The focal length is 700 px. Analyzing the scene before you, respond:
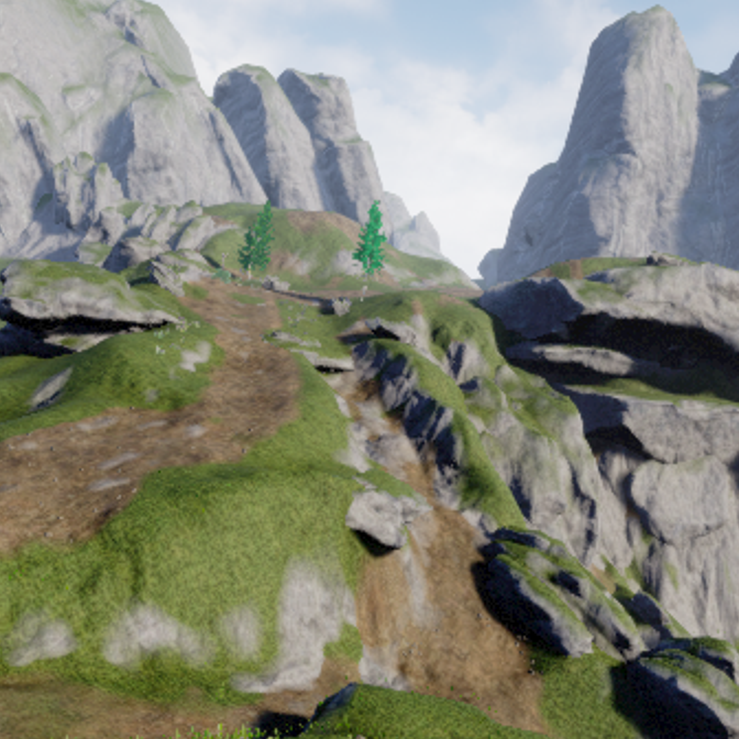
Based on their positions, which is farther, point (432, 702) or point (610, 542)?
point (610, 542)

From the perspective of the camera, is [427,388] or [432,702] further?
[427,388]

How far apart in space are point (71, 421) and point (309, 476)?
14.5m

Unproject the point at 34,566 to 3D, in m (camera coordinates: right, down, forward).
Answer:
(-13.11, 7.69, 26.50)

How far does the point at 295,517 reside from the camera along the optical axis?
1269 inches

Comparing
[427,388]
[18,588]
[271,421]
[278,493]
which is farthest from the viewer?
[427,388]

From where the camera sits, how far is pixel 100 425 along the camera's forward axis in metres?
38.4

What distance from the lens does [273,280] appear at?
7965cm

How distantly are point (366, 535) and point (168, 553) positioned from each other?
32.4 feet

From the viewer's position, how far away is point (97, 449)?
1370 inches

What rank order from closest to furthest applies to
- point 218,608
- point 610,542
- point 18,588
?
1. point 18,588
2. point 218,608
3. point 610,542

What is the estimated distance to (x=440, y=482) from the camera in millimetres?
45655

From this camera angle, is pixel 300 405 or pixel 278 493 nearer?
pixel 278 493

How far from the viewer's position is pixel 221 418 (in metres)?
40.6

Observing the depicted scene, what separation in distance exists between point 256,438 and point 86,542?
12.2m

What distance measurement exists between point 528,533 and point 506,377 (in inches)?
1103

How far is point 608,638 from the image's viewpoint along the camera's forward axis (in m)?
35.3

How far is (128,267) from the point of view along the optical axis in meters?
75.4

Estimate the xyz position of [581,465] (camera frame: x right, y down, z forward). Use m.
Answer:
(17.29, 7.96, 58.75)

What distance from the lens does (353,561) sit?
111 ft

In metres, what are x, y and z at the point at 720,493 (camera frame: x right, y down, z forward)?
(31.91, 11.49, 66.01)

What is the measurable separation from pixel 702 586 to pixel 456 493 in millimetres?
32230

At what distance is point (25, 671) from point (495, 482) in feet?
96.9
